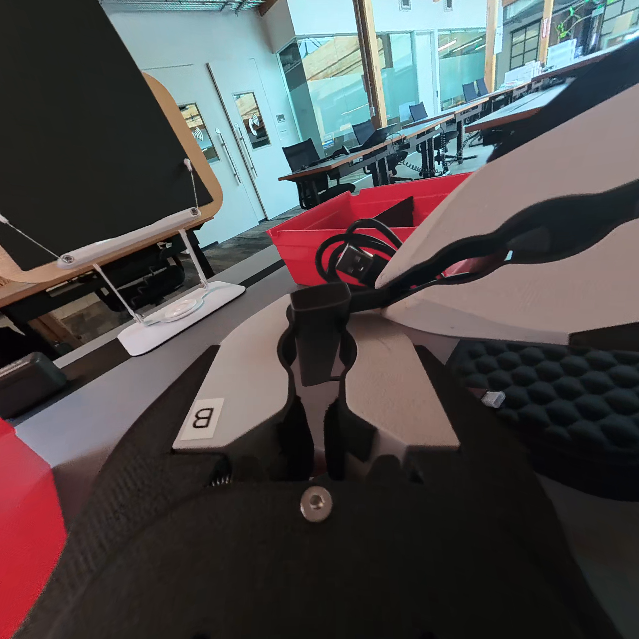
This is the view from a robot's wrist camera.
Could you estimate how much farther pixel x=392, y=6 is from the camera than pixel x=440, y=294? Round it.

15 feet.

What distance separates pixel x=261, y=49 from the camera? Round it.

15 feet.

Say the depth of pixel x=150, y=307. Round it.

9 feet.

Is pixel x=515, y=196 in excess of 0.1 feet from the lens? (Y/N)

Y.

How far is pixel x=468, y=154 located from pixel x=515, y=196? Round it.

19 feet.

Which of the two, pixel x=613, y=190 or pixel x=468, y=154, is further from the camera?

Pixel x=468, y=154.

